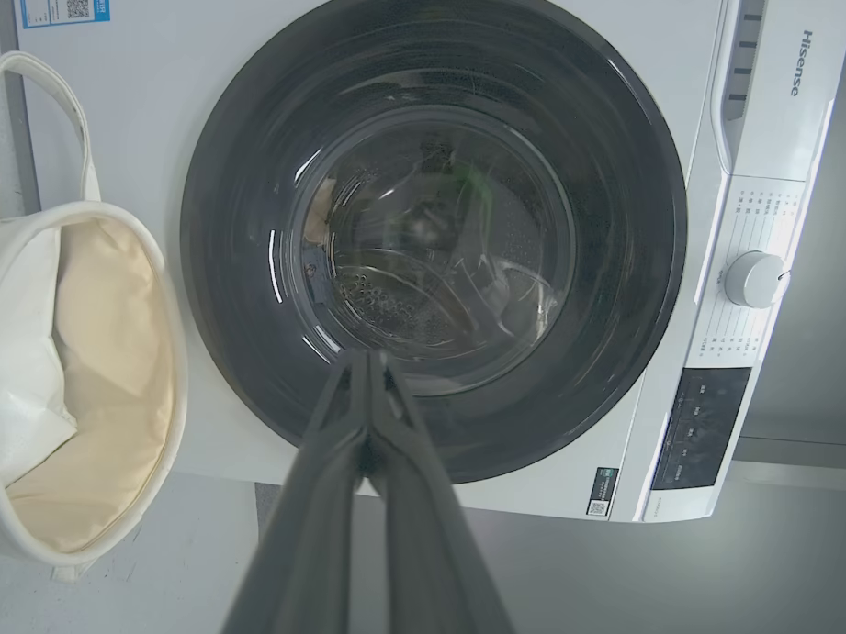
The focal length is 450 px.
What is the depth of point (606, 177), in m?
0.39
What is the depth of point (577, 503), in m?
0.51
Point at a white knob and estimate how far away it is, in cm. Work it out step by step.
Location: (754, 280)
Opposite edges: (744, 305), (759, 251)
Size in pixels = √((759 − 744)² + (305 − 251)²) = 56 px
Real size ≈ 5.1 cm
Distance from the camera = focal length × real size / size in pixels = 450 × 5.1 / 56 = 41.0 cm
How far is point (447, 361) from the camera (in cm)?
48.8
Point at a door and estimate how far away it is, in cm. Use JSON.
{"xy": [620, 223], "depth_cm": 39.1}
